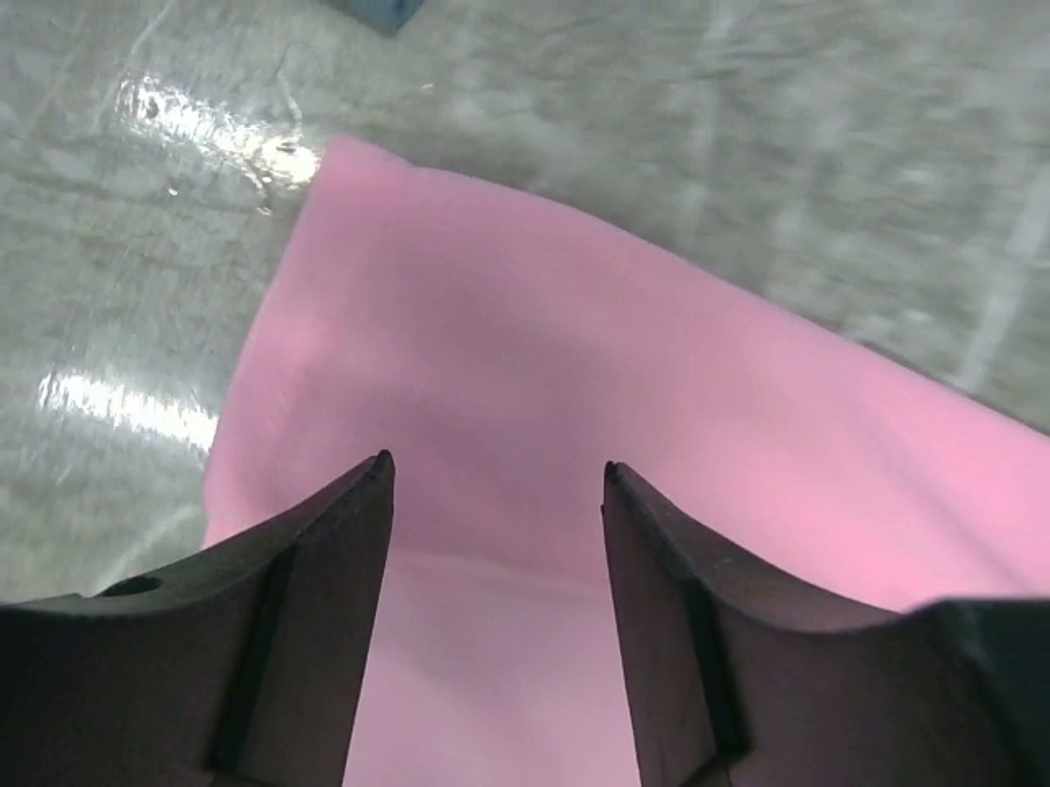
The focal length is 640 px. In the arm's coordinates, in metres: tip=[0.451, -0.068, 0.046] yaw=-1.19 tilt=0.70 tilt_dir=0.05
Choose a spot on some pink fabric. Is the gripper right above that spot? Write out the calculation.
Pink fabric: pixel (456, 323)
Spot straight below the gripper: (470, 434)
Gap right in the image: about -0.004 m
Gap up in the image: about 0.031 m
Image right, in the arm's axes = (cos(yaw), sin(yaw)) = (cos(-1.19), sin(-1.19)) = (0.372, -0.928)
Image up, in the arm's axes = (-sin(yaw), cos(yaw)) = (0.928, 0.372)
Move = gap right * image right + gap up * image up = -0.004 * (0.372, -0.928) + 0.031 * (0.928, 0.372) = (0.027, 0.015) m
New position = tip + move = (0.451, -0.068) + (0.027, 0.015) = (0.478, -0.053) m
Length of the move = sqrt(0.027^2 + 0.015^2) = 0.031 m
Lined up (within 0.02 m)? 0.031 >= 0.02, so no
